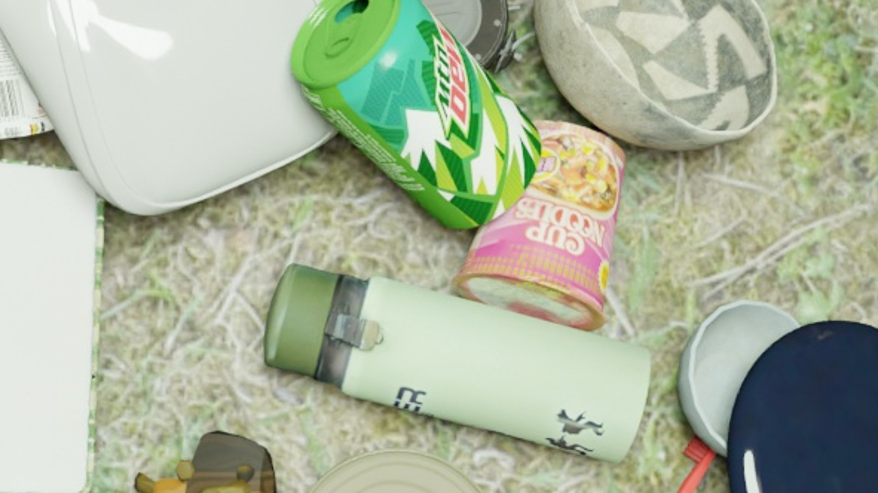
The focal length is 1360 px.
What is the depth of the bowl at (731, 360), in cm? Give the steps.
Edge pixels: (768, 303), (693, 433)
Real size across the line of sight ≈ 9.5 cm
Apparent size = √((768 − 693)² + (433 − 303)²) = 150 px
Depth = focal length × real size ÷ apparent size = 1360 × 9.5 ÷ 150 = 86.1 cm
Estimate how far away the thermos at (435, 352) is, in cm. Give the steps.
Edge pixels: (267, 313), (643, 411)
Real size across the line of sight ≈ 23.8 cm
Apparent size = √((643 − 267)² + (411 − 313)²) = 389 px
Depth = focal length × real size ÷ apparent size = 1360 × 23.8 ÷ 389 = 83.2 cm
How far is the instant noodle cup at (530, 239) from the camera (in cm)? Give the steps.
Edge pixels: (575, 123), (523, 314)
Real size across the line of sight ≈ 12.2 cm
Apparent size = √((575 − 523)² + (314 − 123)²) = 198 px
Depth = focal length × real size ÷ apparent size = 1360 × 12.2 ÷ 198 = 83.8 cm
